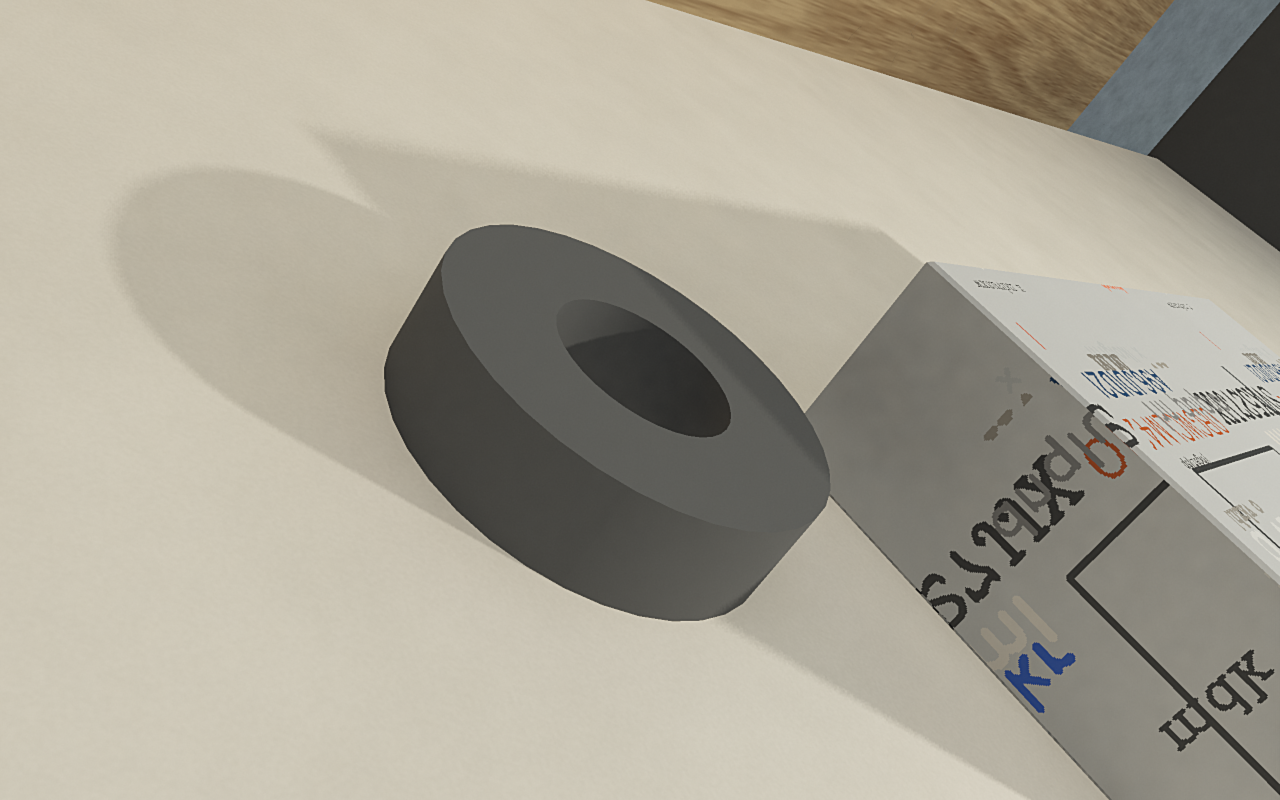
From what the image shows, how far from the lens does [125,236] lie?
0.17 meters

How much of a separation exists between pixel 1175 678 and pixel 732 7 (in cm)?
64.0

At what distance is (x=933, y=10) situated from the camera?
0.98 metres

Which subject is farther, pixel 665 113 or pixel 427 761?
pixel 665 113

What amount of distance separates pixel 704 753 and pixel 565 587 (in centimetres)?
2.9

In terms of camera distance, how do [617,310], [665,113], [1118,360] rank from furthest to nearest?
[665,113] > [1118,360] > [617,310]

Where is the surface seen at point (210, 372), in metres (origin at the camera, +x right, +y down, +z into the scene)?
(-0.057, -0.004, 0.162)

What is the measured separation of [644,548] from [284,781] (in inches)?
2.36

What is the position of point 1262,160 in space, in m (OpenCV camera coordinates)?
(0.694, -0.267, 1.366)

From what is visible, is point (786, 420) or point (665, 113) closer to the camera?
point (786, 420)

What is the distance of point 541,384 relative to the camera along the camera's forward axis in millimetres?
168

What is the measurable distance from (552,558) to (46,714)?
7.0 cm

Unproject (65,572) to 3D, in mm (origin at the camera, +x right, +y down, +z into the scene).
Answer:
(-58, 18, 124)

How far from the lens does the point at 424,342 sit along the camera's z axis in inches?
6.84

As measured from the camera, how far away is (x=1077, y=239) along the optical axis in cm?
64.6

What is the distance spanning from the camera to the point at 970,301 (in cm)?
21.8

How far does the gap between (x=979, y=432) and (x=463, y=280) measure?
9.7 cm

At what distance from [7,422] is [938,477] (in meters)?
0.15

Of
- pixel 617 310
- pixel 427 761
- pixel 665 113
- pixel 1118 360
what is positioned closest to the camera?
pixel 427 761

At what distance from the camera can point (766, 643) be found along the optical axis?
0.19 meters

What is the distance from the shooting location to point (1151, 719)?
20.1cm

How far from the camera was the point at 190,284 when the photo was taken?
0.17 meters

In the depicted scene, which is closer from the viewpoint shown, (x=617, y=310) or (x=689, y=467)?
(x=689, y=467)
